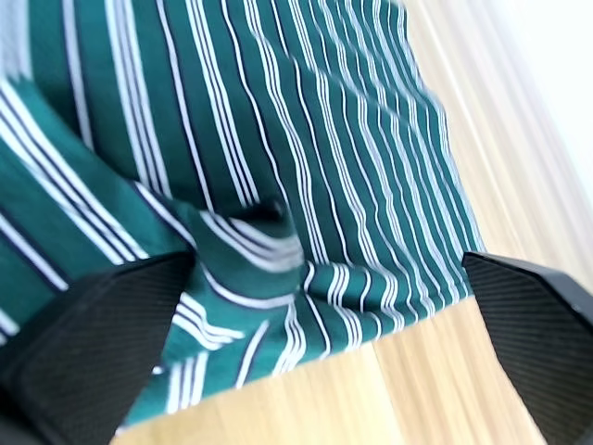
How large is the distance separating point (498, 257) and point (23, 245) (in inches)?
6.17

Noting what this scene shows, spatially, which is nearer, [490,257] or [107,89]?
[490,257]

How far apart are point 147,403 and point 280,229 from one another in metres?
0.092

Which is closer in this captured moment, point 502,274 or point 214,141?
point 502,274

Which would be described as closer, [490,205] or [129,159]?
[129,159]

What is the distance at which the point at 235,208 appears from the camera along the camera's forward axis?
0.150 m

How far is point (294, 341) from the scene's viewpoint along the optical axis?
0.147 m

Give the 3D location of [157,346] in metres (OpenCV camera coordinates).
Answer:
(-0.043, 0.031, 0.082)

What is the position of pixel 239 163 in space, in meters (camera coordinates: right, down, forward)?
(-0.036, -0.042, 0.158)

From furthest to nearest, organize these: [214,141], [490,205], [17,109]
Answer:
[490,205] > [214,141] > [17,109]

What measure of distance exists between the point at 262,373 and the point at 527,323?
11.3 centimetres

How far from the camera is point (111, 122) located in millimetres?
125

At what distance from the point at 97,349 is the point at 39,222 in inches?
2.84

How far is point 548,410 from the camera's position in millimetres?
63

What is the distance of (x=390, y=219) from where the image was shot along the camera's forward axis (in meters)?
0.233

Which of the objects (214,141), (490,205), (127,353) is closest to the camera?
(127,353)

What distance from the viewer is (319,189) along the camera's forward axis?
19.1 centimetres

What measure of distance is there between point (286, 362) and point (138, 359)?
0.087 m

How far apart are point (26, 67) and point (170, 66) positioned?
60 millimetres

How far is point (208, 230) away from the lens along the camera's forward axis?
0.123 m

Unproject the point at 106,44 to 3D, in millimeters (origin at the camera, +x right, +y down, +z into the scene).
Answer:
(-92, -90, 130)

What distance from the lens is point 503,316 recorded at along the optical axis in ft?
0.258

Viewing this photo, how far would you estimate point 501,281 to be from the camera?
79 millimetres
